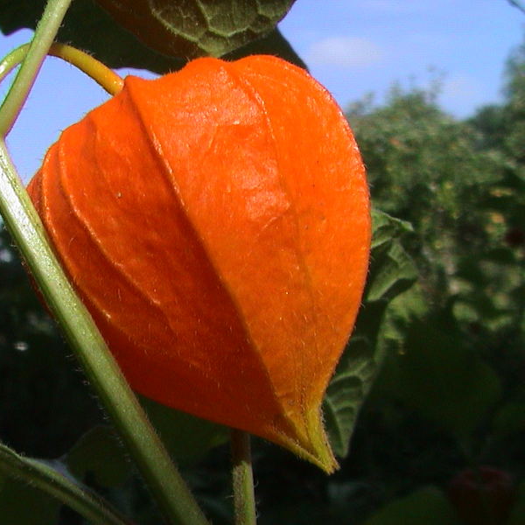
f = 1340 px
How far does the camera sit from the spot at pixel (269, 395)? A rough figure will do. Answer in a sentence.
The spot at pixel (269, 395) lies at roughly 15 cm from the camera.

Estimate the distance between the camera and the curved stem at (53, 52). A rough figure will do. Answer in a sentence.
Seen from the camera, the curved stem at (53, 52) lies at a depth of 17 cm.

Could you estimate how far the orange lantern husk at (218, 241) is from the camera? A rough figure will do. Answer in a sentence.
The camera sees the orange lantern husk at (218, 241) at a depth of 15 cm.

